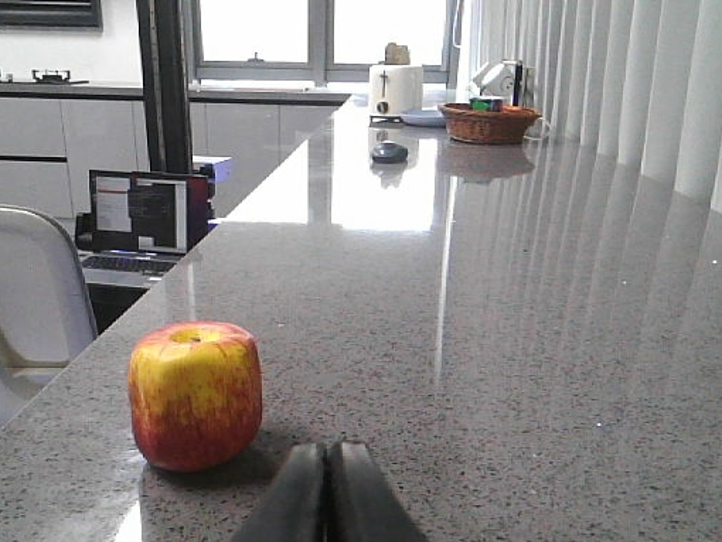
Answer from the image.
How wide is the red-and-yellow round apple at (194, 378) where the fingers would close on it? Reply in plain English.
The physical width of the red-and-yellow round apple at (194, 378) comes out to 6.1 cm.
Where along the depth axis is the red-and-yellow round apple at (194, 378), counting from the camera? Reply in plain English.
The z-distance from the camera to the red-and-yellow round apple at (194, 378) is 32.4 cm.
